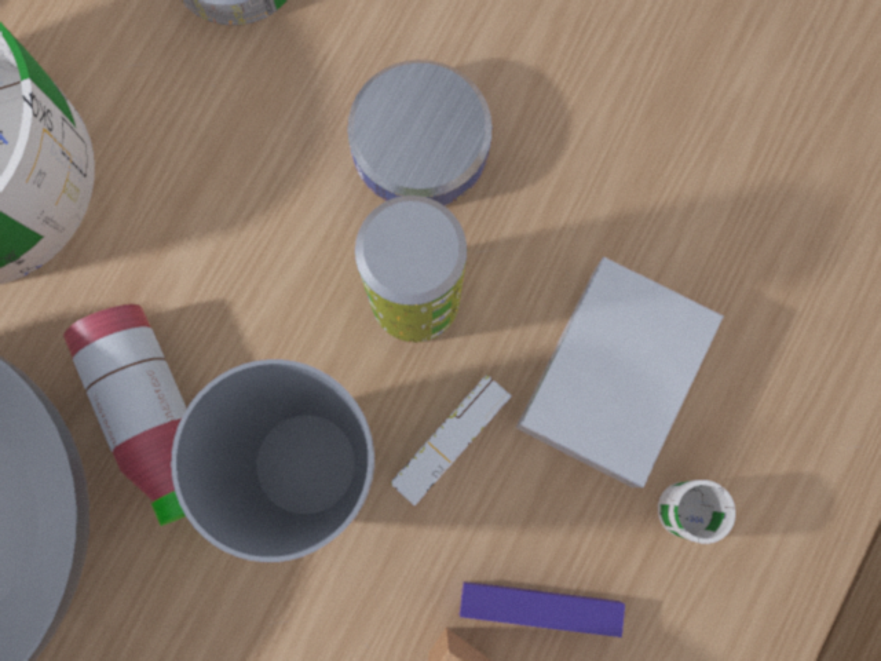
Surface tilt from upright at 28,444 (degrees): 57
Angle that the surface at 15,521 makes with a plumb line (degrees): 90
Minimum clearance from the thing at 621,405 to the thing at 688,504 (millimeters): 17
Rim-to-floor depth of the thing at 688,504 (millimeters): 37
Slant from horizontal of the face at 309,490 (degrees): 0
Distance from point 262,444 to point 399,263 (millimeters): 174
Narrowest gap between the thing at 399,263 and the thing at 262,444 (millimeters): 44
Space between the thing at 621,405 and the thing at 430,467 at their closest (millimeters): 11
